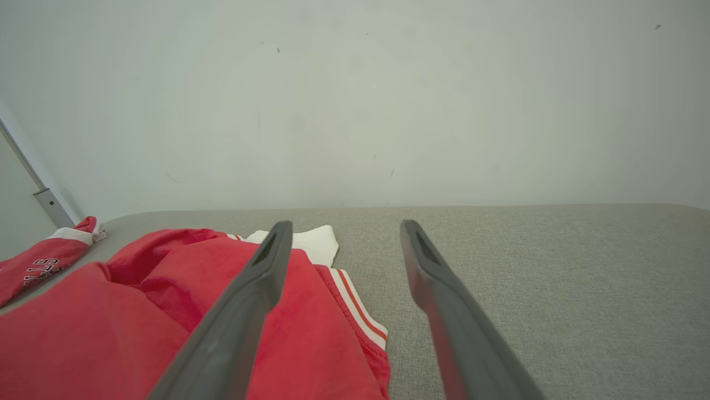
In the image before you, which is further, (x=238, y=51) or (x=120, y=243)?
(x=238, y=51)

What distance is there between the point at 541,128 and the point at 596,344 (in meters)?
0.35

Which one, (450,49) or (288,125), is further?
(288,125)

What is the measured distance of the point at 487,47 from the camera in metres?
0.39

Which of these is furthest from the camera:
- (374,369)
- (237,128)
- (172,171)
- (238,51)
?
(172,171)

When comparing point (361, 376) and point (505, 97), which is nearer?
point (361, 376)

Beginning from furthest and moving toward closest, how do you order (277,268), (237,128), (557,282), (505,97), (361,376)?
(237,128)
(505,97)
(557,282)
(361,376)
(277,268)

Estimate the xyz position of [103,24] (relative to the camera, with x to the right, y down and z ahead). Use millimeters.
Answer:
(-508, -354, 521)

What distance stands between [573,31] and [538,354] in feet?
1.38

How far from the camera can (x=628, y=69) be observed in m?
0.36

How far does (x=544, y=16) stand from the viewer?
14.14 inches

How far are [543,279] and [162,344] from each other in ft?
0.98

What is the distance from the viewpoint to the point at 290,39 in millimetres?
454

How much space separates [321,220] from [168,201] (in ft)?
1.81

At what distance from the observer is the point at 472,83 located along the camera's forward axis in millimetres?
419

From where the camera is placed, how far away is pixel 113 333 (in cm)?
18.5

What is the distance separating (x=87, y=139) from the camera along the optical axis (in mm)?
686

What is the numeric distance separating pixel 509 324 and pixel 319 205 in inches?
17.69

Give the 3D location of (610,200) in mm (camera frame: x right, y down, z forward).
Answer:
(437, 4, 445)

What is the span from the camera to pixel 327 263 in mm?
280

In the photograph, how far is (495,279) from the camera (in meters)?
0.23

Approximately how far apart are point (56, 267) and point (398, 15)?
23.61 inches

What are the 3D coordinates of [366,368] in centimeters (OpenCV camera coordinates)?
(0.7, 9.7, 15.4)
